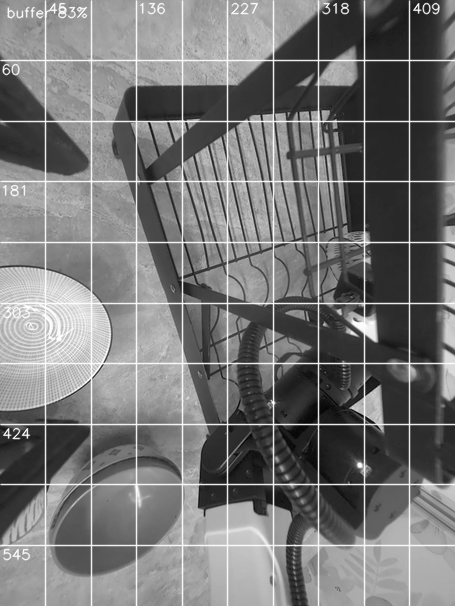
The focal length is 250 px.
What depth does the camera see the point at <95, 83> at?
22.4 cm

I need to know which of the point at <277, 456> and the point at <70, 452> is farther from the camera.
the point at <277, 456>

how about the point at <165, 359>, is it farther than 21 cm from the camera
yep

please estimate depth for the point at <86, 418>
28.0 cm

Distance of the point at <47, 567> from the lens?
29.1 cm

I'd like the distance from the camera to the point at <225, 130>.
11.2 cm

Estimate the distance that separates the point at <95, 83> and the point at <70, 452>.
29.4 cm

